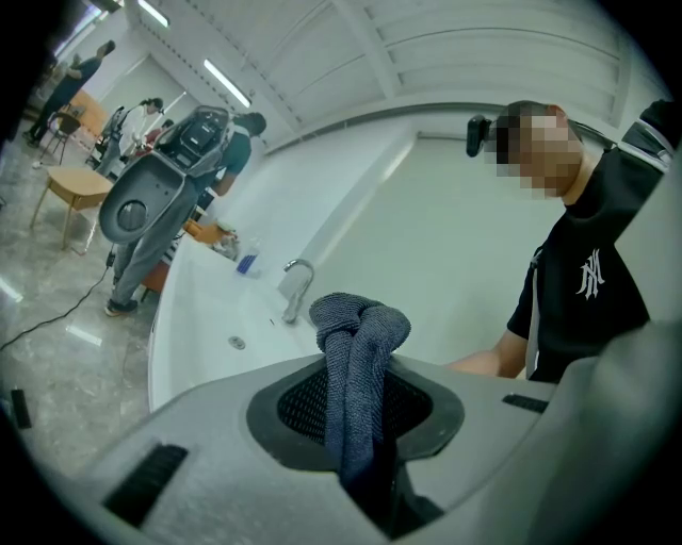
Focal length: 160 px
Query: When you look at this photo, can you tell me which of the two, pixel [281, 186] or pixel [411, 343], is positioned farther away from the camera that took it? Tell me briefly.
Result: That would be pixel [281, 186].
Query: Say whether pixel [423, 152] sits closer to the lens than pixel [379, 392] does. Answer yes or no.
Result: no
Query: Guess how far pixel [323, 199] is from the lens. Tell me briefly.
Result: I'd estimate 108.8 centimetres.
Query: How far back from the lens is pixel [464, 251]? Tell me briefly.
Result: 69.6 centimetres, roughly.
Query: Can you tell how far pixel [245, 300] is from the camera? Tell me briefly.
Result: Looks like 69.9 centimetres.
